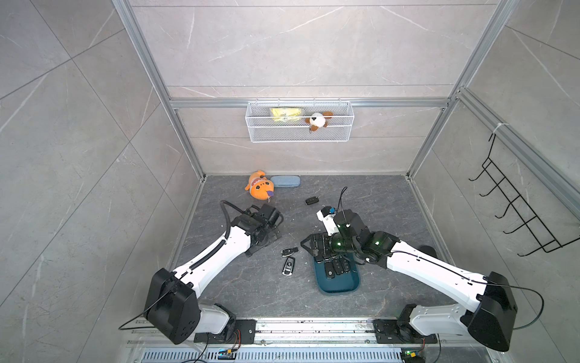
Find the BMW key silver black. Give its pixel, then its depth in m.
(289, 264), 0.886 m
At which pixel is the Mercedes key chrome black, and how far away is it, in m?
(287, 251), 0.929 m
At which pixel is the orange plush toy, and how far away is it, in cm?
(261, 188), 106.2 cm
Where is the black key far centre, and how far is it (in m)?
(314, 200), 1.105 m
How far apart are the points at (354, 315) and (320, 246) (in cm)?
33.6
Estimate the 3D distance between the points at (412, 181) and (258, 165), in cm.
88.8
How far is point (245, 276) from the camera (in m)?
0.877
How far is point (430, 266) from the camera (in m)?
0.477
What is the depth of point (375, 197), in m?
1.138
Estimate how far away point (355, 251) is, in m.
0.618
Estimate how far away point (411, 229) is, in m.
1.017
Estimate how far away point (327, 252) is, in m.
0.662
